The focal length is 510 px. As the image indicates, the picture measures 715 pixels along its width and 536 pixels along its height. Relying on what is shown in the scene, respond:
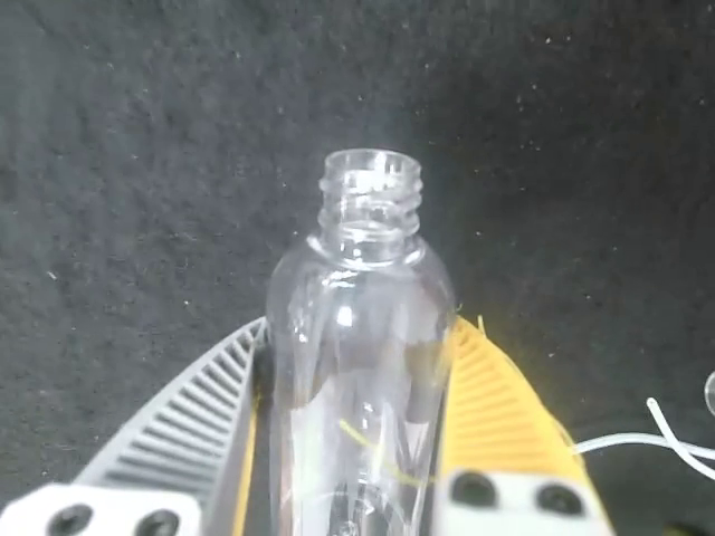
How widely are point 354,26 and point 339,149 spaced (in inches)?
1.34

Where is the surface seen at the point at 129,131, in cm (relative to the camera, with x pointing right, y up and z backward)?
(-6.6, 4.0, -15.5)

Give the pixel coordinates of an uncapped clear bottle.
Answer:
(369,239)

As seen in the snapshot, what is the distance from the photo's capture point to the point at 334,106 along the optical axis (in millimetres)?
151

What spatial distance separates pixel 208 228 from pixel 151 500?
0.105 m

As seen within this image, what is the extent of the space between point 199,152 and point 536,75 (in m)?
0.102

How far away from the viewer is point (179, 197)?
0.534ft

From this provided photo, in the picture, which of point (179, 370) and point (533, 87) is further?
point (179, 370)

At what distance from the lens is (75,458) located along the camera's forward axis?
0.675 feet

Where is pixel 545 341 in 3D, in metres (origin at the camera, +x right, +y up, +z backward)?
(0.071, -0.028, -0.179)

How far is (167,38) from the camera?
145mm

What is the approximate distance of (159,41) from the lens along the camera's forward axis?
0.145m

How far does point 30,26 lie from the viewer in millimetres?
144

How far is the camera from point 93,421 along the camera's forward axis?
0.651 feet

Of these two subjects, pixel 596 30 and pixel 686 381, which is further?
pixel 686 381

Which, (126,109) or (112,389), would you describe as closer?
(126,109)

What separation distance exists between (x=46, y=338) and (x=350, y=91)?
13.9 centimetres

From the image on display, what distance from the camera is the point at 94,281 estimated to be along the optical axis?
0.576ft
